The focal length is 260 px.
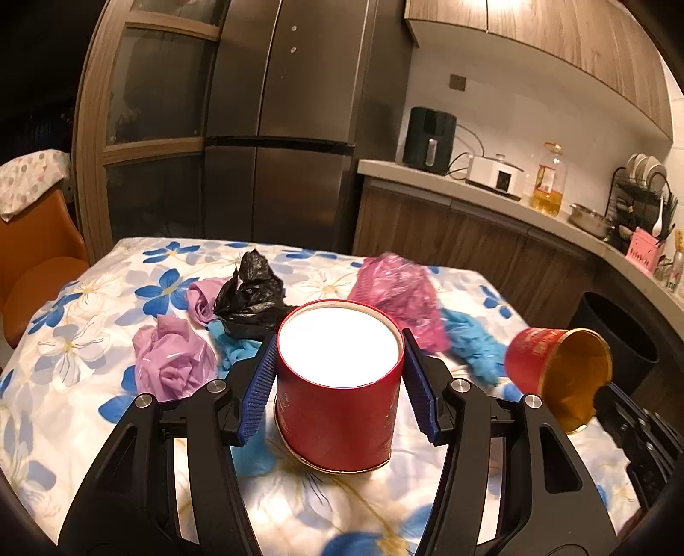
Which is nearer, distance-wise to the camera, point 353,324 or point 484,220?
point 353,324

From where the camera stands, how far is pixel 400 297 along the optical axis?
24.2 centimetres

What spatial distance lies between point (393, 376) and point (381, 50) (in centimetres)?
105.5

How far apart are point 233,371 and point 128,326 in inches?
8.77

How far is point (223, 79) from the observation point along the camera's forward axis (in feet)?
2.66

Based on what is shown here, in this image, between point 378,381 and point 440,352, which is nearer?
point 378,381

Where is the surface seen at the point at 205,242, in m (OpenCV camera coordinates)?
(-0.247, -0.055, 0.434)

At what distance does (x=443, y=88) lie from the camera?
1062 millimetres

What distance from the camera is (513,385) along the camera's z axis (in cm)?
22.3

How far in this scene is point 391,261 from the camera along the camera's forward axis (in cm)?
26.1

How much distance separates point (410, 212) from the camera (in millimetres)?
875

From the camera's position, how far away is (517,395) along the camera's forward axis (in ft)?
0.68

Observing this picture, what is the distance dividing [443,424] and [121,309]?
0.33m

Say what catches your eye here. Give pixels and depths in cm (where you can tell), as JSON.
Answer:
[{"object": "orange chair", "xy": [34, 265]}, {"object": "upside-down red paper cup", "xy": [338, 385], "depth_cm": 8.2}, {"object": "floral tablecloth", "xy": [77, 406]}]

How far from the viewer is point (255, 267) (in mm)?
219

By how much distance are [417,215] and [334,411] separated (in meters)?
0.86

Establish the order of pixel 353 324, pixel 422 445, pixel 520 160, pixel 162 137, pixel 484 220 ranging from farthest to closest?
pixel 520 160
pixel 162 137
pixel 484 220
pixel 422 445
pixel 353 324

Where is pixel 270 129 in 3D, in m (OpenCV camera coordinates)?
(-0.247, -0.514, 0.815)
